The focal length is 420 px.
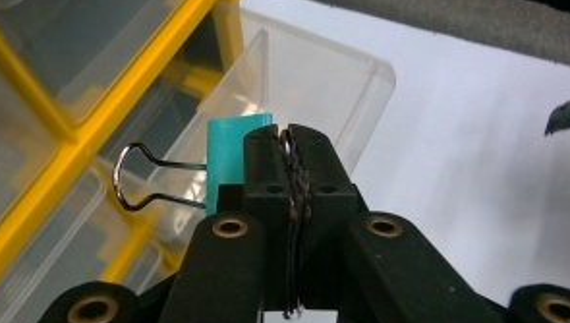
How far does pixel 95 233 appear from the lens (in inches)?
8.57

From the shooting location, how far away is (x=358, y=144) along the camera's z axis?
20.4 cm

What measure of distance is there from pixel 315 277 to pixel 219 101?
6.27 inches

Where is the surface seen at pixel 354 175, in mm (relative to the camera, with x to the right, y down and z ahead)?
(65, 13, 408)

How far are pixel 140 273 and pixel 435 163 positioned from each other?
290mm

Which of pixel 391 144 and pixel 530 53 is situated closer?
pixel 391 144

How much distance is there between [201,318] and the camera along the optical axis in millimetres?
54

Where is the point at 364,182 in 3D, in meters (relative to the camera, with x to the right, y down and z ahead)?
(0.073, 0.020, 0.404)

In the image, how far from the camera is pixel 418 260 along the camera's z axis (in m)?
0.07

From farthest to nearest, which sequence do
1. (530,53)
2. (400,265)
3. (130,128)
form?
(530,53) > (130,128) > (400,265)

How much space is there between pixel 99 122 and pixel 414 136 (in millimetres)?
326

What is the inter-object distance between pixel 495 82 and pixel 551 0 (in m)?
1.04

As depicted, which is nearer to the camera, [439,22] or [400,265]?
[400,265]

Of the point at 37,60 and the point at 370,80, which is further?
the point at 370,80

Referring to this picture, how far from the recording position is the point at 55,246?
0.18 meters

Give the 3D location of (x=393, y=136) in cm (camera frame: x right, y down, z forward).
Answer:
(10.6, -2.5, 43.0)

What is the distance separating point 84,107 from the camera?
17.5 centimetres

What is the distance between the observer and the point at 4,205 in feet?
0.51

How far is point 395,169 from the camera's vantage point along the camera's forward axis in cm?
41.2

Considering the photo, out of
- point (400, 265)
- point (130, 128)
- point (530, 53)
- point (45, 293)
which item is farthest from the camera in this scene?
point (530, 53)

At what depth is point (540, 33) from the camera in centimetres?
129.0

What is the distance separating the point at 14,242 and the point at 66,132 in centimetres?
4.9

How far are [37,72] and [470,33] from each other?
136.0 centimetres
